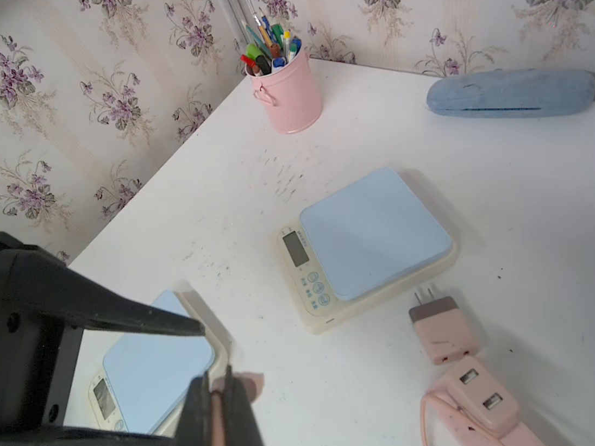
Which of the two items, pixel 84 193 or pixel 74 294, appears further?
pixel 84 193

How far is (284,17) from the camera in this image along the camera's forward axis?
0.709 metres

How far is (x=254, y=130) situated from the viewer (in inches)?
25.69

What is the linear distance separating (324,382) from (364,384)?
39 millimetres

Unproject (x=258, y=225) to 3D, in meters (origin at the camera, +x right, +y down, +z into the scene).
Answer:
(-0.059, 0.003, 0.534)

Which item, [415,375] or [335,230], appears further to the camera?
[335,230]

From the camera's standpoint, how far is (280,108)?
1.887ft

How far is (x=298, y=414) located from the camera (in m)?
0.392

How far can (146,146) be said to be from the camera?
720 mm

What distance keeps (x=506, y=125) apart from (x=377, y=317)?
27.4 cm

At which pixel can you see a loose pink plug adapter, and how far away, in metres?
[443, 327], 0.374 metres

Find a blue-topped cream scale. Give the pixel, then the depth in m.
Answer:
[365,239], 0.435 m

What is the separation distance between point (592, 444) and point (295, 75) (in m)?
0.459

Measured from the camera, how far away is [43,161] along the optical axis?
0.575 meters

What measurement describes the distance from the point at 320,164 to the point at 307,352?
0.832 ft

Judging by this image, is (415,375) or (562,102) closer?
(415,375)

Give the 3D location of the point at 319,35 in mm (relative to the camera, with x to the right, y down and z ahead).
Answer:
(36, -330, 688)

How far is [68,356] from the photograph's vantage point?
16.8 centimetres

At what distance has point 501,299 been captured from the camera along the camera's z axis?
40.1 cm
